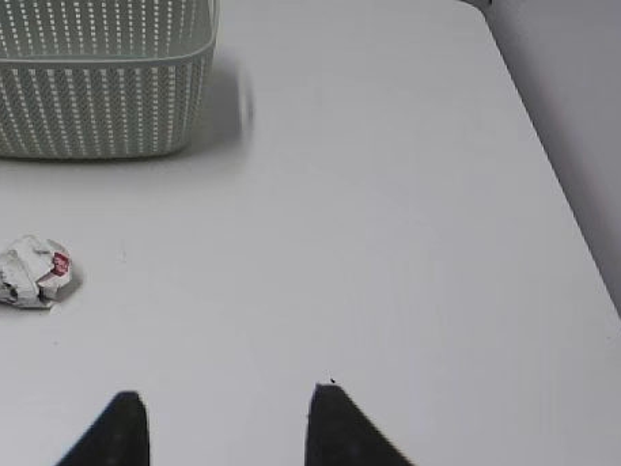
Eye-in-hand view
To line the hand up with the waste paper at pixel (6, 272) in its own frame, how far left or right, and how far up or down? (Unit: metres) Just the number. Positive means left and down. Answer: (+0.131, +0.079)
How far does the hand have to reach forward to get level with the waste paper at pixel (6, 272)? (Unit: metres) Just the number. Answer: 0.280
